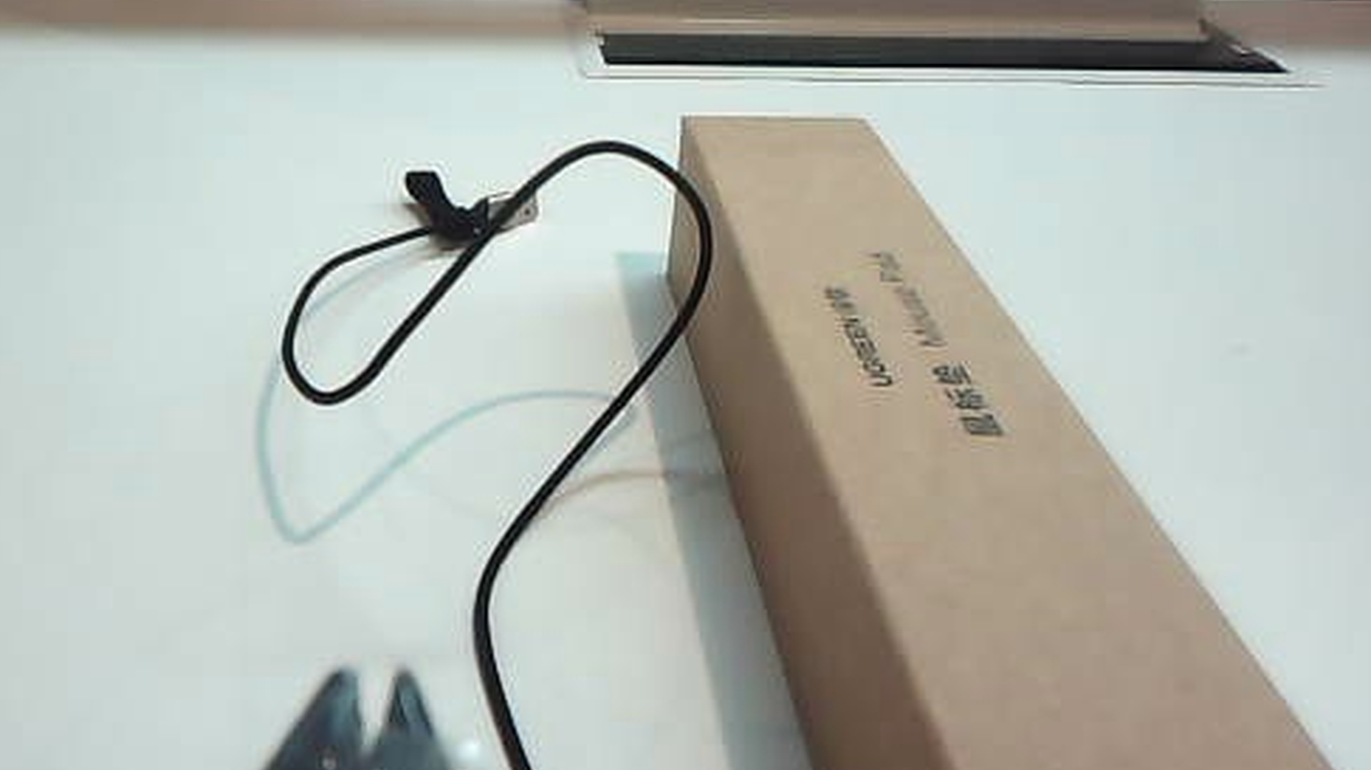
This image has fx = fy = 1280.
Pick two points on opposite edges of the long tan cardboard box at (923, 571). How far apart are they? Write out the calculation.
Actual size ≈ 8.7 cm
Opposite edges: (787, 669), (1097, 448)
Size in the image = √((1097 - 787)² + (669 - 448)²) = 381 px
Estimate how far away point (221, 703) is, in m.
0.300
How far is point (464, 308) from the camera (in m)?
0.458
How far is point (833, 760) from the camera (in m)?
0.273
